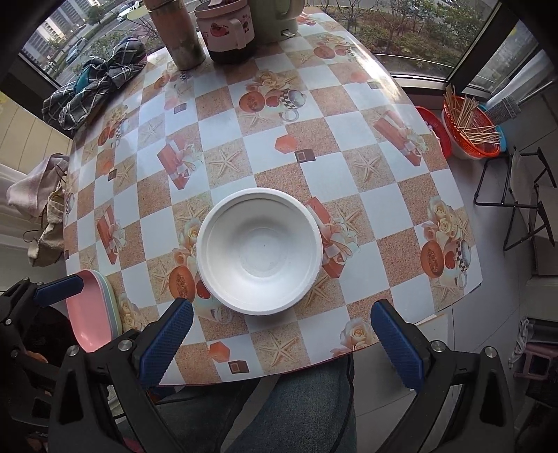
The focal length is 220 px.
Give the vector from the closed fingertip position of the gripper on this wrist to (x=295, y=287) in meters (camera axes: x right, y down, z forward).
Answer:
(0.013, 0.012, 0.079)

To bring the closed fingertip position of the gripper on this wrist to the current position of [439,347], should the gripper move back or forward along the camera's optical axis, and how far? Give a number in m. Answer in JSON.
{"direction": "back", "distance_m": 0.070}

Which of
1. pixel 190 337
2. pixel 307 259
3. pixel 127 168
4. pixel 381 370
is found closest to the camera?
pixel 307 259

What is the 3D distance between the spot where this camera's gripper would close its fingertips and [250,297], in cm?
9.8

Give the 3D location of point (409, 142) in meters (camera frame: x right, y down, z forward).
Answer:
(0.192, -0.142, 0.257)

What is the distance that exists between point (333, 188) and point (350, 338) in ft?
0.614

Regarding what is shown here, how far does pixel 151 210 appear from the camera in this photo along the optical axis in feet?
0.872

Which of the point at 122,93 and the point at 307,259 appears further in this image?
the point at 122,93

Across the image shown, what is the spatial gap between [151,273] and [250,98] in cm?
29.8

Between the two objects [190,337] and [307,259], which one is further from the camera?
[190,337]

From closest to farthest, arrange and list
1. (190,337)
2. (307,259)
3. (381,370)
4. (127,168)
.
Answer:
(307,259), (190,337), (127,168), (381,370)

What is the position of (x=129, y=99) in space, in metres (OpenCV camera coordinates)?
(-0.329, -0.299, 0.305)

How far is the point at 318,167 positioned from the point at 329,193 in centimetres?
3.9

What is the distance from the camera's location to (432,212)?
24.3 centimetres

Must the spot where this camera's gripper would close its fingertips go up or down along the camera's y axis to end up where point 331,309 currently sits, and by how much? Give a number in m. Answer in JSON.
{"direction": "down", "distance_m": 0.048}

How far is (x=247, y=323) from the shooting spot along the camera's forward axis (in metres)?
0.242

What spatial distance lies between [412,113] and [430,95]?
878mm

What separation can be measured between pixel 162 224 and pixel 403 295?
0.331 meters

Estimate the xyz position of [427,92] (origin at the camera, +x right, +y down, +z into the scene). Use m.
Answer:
(0.724, -0.720, 0.698)

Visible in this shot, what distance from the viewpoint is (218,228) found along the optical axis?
22.1 cm

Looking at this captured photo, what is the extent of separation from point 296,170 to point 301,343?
0.699 ft

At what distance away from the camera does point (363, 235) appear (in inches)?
9.81

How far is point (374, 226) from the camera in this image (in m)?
0.250

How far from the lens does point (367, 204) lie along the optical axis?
254 millimetres

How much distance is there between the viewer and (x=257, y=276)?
0.796 feet

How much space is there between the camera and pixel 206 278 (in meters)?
0.203

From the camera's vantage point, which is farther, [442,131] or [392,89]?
[442,131]
